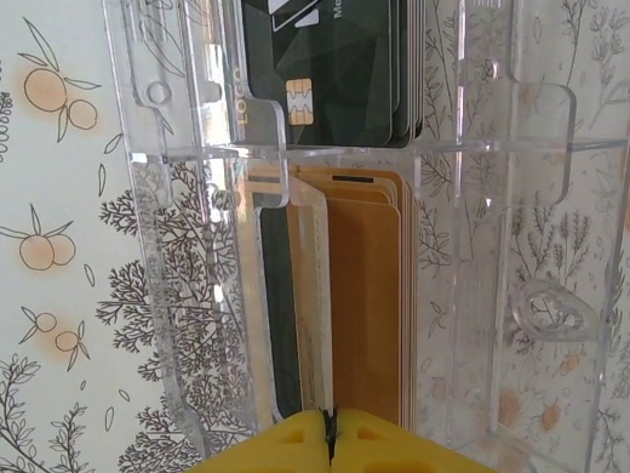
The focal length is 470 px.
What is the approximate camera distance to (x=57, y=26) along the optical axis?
136 mm

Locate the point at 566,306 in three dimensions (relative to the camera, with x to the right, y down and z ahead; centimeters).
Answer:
(15.1, 4.2, 27.9)

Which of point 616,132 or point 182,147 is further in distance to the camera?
point 616,132

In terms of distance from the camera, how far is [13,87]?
134 millimetres

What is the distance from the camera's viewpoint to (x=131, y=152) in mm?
152

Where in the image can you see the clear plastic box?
(176, 269)

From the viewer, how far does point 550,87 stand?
23.5 centimetres

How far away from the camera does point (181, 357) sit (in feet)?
0.57

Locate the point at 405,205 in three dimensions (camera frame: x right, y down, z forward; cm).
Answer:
(2.1, -0.7, 11.0)

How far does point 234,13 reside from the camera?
0.12 metres

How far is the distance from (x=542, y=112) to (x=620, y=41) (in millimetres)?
72

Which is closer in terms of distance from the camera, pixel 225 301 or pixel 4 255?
pixel 4 255

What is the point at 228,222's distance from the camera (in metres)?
0.17

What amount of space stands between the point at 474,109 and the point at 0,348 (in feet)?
0.67

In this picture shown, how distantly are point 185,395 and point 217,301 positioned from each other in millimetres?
38

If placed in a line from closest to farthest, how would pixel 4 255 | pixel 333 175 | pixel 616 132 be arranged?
pixel 333 175 < pixel 4 255 < pixel 616 132

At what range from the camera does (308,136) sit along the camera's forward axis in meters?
0.12

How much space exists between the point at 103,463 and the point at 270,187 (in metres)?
0.12

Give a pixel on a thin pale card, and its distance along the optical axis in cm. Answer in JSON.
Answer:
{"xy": [318, 306], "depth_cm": 12.7}
